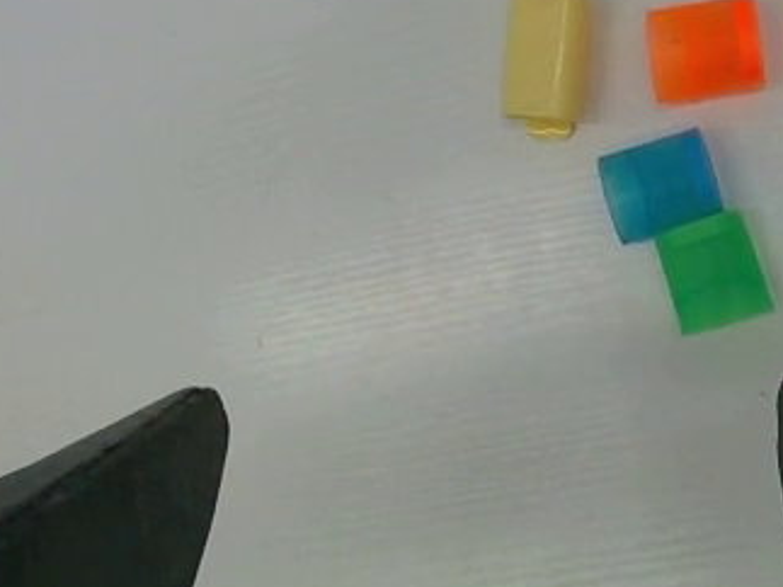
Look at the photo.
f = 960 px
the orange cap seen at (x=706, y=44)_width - 3.1 centimeters
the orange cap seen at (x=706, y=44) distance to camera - 26.7 centimeters
